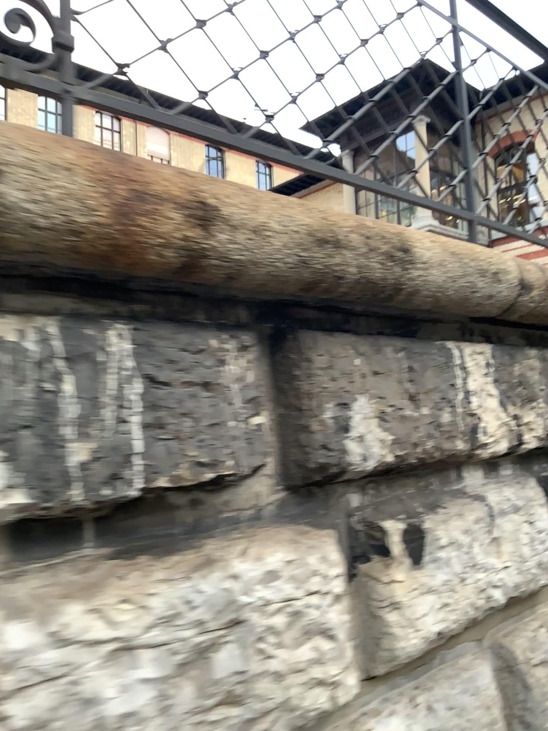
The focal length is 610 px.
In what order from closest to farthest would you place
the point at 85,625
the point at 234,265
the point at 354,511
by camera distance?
1. the point at 85,625
2. the point at 234,265
3. the point at 354,511

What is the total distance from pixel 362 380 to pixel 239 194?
1.80ft

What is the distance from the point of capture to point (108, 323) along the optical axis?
1018 millimetres

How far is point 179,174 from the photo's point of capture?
100 centimetres

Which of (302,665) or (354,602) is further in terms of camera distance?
(354,602)

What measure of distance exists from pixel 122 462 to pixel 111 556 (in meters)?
0.16

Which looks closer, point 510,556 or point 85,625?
point 85,625

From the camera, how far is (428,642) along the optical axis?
1.42 meters

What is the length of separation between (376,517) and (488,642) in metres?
0.60

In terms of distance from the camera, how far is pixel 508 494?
5.92 feet

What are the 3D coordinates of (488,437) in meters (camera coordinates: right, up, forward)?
(0.62, -0.23, 1.75)

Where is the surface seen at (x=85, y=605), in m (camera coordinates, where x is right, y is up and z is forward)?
(-0.28, -0.37, 0.90)

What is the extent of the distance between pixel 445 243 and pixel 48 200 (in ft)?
3.31

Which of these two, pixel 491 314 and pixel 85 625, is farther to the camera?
pixel 491 314

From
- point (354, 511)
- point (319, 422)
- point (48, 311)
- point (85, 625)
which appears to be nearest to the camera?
point (85, 625)

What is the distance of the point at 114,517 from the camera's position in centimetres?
106

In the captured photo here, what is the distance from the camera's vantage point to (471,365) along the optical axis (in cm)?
175

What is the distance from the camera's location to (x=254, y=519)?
123 cm

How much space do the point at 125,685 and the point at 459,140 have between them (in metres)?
1.84

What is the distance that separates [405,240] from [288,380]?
42cm

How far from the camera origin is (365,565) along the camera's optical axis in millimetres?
1394

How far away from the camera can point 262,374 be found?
1.21m

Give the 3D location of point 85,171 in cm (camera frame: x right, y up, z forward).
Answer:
(-27, 27, 87)
